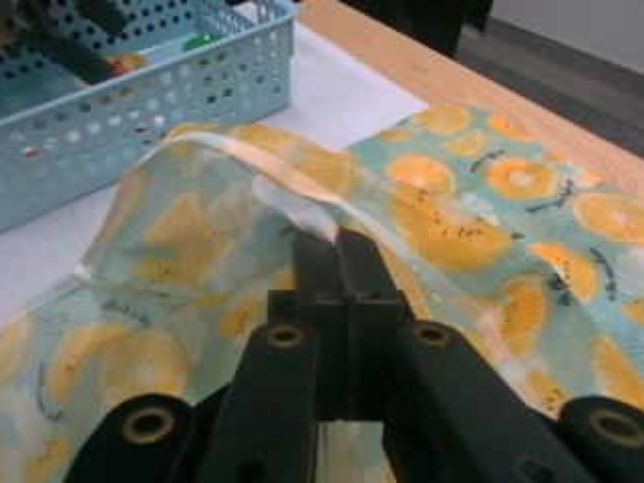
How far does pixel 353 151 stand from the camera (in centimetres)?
33.8

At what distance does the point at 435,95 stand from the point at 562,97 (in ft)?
4.239

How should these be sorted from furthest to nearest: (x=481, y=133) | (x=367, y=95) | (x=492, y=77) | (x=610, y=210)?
(x=492, y=77) → (x=367, y=95) → (x=481, y=133) → (x=610, y=210)

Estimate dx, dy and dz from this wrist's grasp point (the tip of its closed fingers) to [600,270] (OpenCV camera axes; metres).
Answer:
(0.160, 0.011, 0.151)

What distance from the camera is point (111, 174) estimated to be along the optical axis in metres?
0.325

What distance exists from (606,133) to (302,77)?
4.209 feet

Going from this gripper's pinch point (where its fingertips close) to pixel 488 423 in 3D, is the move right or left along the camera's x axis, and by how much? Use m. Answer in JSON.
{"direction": "right", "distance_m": 0.019}

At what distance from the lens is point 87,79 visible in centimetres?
32.7

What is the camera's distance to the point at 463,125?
1.149 feet

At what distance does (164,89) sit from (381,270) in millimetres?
271

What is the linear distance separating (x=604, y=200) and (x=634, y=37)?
144.5cm

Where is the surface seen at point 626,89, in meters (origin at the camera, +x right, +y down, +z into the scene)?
(0.966, -0.484, 1.452)

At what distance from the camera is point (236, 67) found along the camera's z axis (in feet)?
1.078

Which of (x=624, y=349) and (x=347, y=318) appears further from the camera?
(x=624, y=349)

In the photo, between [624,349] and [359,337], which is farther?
[624,349]

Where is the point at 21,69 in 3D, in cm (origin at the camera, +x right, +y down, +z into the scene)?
(-29.7, -17.0, 40.9)

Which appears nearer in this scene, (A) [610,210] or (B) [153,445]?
(B) [153,445]

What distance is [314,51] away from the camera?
45.5 cm

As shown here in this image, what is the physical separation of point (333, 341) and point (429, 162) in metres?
0.272

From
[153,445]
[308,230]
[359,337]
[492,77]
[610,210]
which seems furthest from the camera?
[492,77]

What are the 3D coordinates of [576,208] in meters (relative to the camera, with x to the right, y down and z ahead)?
(0.163, -0.021, 0.291)

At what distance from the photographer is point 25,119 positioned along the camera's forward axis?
0.259 meters

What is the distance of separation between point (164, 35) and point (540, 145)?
39.3 centimetres

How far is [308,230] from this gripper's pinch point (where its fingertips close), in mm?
16

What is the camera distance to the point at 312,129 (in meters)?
0.370

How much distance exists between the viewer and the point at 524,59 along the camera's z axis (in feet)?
5.327

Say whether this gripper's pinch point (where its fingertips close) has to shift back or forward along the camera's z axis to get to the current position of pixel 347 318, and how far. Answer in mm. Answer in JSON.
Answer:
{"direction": "back", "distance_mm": 32}
